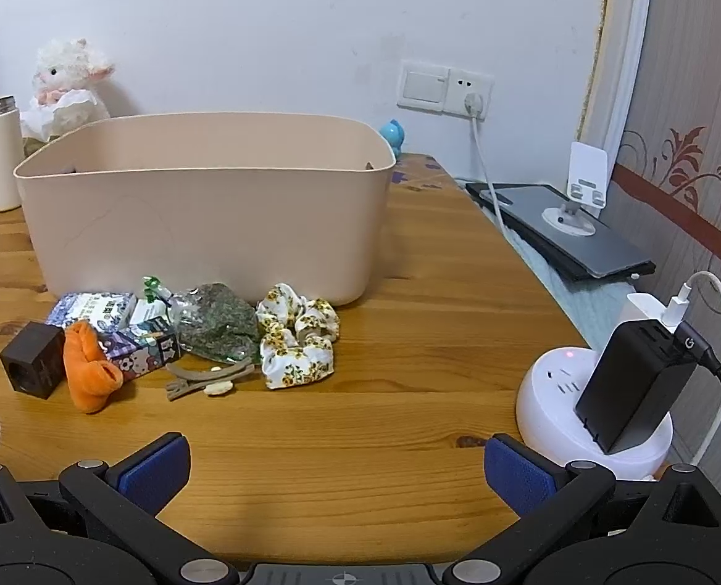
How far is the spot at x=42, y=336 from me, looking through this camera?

248 mm

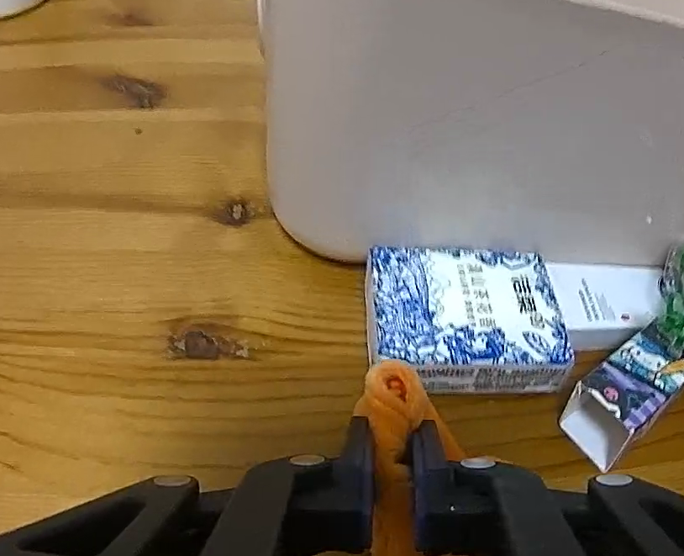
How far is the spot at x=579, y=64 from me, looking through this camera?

155 mm

